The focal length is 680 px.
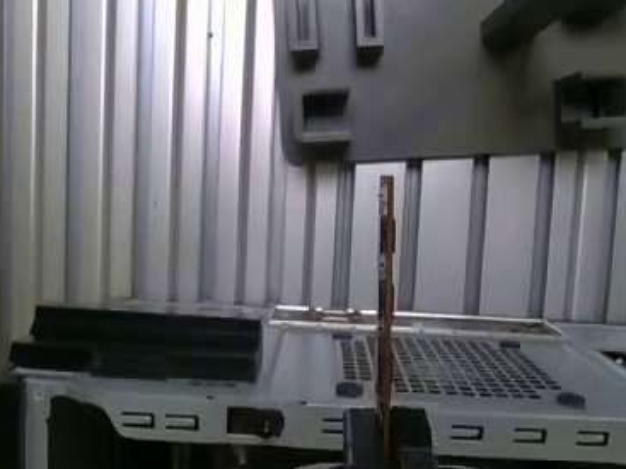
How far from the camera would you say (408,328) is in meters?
0.37

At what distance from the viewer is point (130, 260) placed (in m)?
0.39

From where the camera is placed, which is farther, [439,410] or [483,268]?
[483,268]

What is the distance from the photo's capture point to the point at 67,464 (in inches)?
10.32

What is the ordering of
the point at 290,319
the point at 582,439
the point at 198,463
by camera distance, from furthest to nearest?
the point at 198,463
the point at 290,319
the point at 582,439

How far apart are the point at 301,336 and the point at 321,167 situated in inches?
4.33

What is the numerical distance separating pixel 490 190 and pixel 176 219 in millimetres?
183

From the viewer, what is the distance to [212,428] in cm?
23.0

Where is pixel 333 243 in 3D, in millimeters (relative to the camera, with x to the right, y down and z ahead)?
(12, 5, 393)

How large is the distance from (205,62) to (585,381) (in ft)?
0.85

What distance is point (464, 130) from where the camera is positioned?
38.3 cm

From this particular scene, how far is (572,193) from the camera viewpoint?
39.0cm

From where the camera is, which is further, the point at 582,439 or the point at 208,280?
the point at 208,280

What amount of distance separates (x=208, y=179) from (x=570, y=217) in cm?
21.2

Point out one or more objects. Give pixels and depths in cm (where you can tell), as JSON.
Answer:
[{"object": "grey plate", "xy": [451, 21], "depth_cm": 37.7}, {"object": "stick", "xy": [386, 294]}]

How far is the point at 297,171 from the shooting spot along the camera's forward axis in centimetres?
39.0

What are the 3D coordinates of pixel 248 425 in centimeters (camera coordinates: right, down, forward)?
(-2.2, 6.6, 23.1)

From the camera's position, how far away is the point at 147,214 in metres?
0.39
